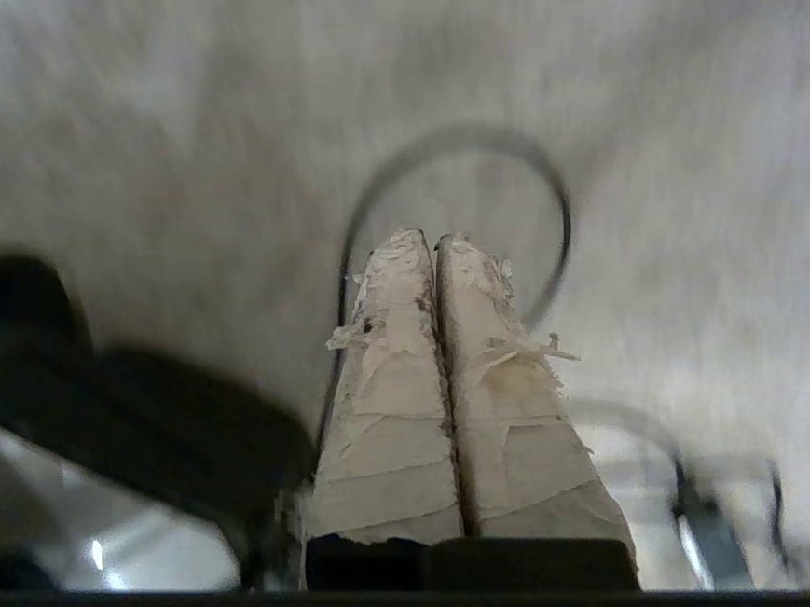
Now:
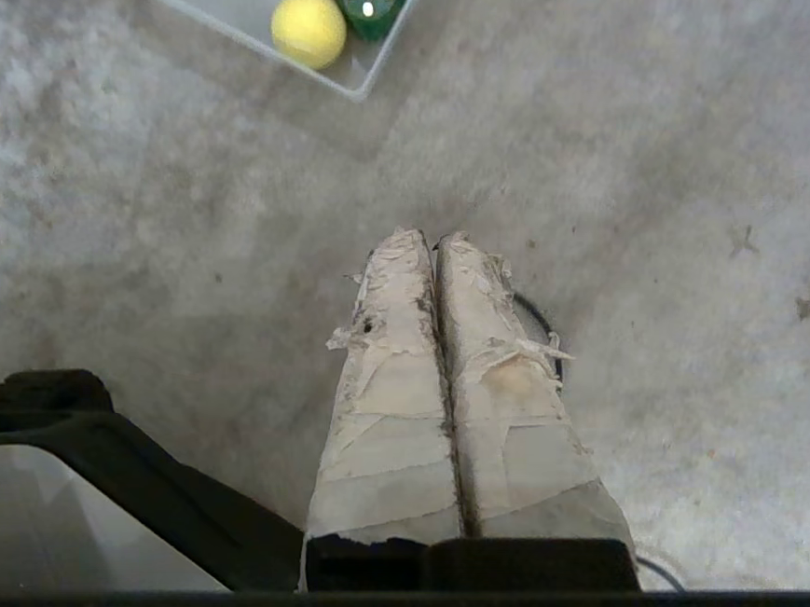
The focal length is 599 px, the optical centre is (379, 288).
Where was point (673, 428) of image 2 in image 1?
[687, 292]
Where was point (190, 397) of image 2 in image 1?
[146, 268]
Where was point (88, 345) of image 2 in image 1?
[16, 212]
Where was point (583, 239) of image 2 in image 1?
[612, 72]
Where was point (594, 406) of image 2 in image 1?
[602, 271]
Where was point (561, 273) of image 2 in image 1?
[580, 117]
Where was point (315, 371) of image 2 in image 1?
[287, 238]
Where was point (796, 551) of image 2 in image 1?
[790, 406]
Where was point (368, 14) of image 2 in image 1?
out of view
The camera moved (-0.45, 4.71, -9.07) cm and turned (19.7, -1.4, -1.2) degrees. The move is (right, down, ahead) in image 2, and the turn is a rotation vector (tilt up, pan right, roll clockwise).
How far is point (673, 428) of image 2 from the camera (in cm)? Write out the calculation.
In image 1: (687, 292)
Lens distortion: small
Corrected for the turn = (687, 292) rotated by (-19.7, 1.4, 1.2) degrees = (725, 516)
Shift in y = 516 - 428 = 88 px
Pixels from centre = 516 - 288 = 228 px
Depth = (focal length * move down - pixels from centre * move ahead) / shift = (599 * 4.71 - 228 * (-9.07)) / 88 = (2821.29 - (-2067.96)) / 88 = 4889.25 / 88 = 55.6 cm
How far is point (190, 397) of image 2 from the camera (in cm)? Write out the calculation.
In image 1: (146, 268)
Lens distortion: small
Corrected for the turn = (146, 268) rotated by (-19.7, 1.4, 1.2) degrees = (150, 474)
Shift in y = 474 - 397 = 77 px
Pixels from centre = 474 - 288 = 186 px
Depth = (focal length * move down - pixels from centre * move ahead) / shift = (599 * 4.71 - 186 * (-9.07)) / 77 = (2821.29 - (-1687.02)) / 77 = 4508.31 / 77 = 58.5 cm
